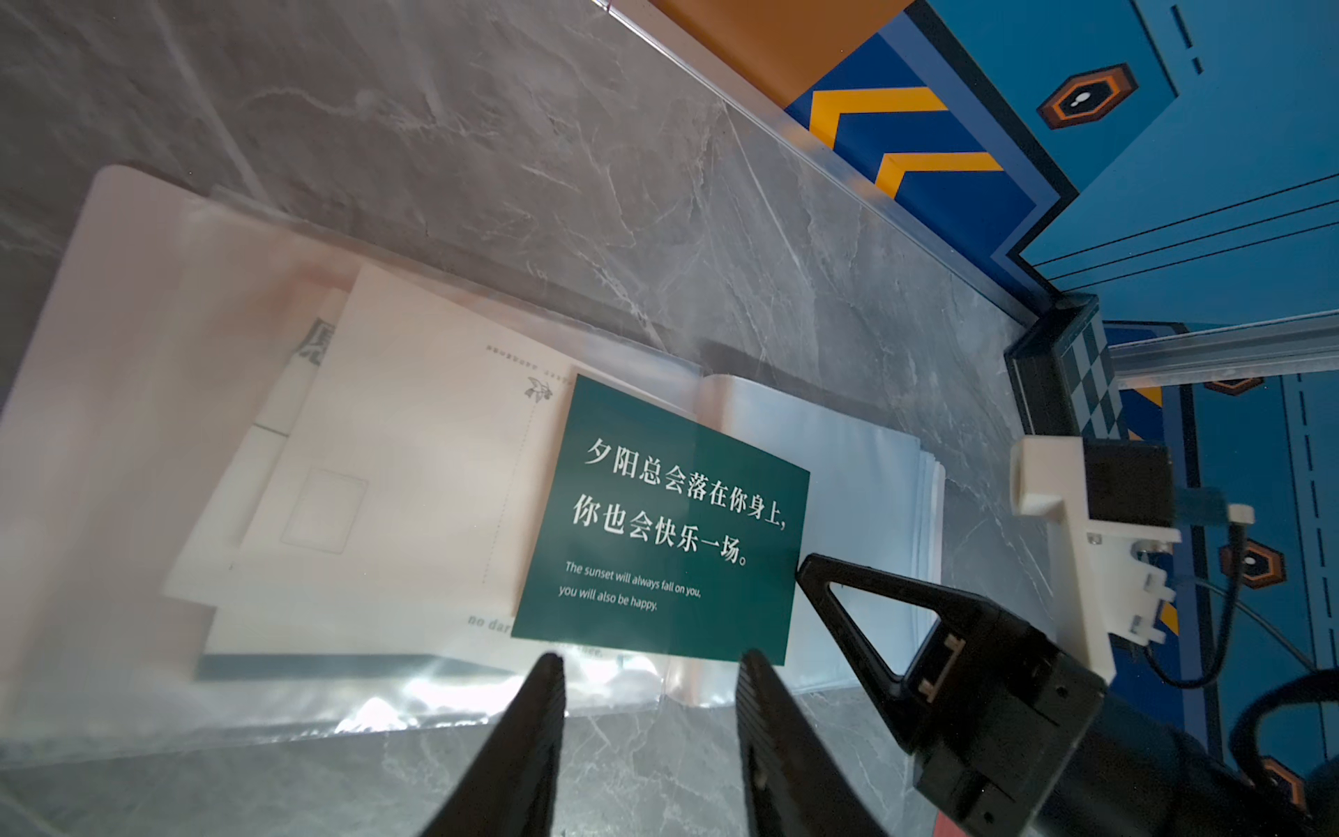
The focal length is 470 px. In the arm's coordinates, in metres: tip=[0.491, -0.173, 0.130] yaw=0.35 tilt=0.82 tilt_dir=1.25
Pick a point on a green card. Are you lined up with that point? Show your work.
Green card: at (667, 550)
Where the gripper would land if it went straight down: (517, 591)
Error right in the image ≈ 0.063 m
Error up in the image ≈ 0.010 m
Image right, in the arm's axes = (cos(yaw), sin(yaw)) = (cos(0.35), sin(0.35)) = (0.939, 0.343)
Image up, in the arm's axes = (-sin(yaw), cos(yaw)) = (-0.343, 0.939)
Move = error right × image right + error up × image up = 0.063 × (0.939, 0.343) + 0.010 × (-0.343, 0.939) = (0.056, 0.031) m
New position = tip + move = (0.491, -0.173) + (0.056, 0.031) = (0.547, -0.142) m
Distance to move = √(0.056² + 0.031²) = 0.064 m
Lined up (within 0.02 m)? 0.064 ≥ 0.02, so no
